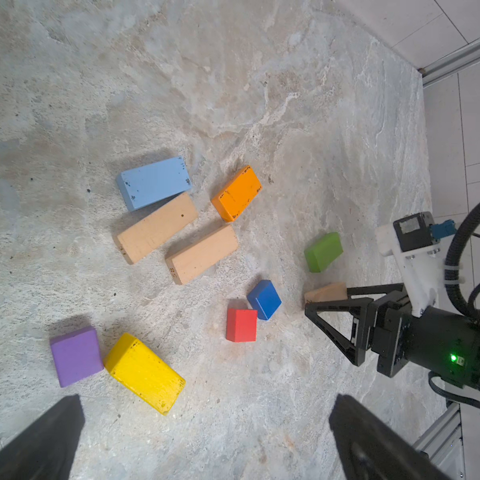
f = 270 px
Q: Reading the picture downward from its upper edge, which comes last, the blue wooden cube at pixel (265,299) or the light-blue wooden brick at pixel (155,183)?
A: The blue wooden cube
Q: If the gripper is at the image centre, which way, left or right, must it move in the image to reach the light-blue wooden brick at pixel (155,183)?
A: Left
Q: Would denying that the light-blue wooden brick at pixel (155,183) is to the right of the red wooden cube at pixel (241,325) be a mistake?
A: No
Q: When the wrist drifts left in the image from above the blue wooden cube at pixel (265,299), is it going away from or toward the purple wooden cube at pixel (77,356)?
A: Toward
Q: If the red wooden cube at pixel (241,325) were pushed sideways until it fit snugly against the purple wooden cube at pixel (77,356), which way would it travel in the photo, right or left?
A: Left
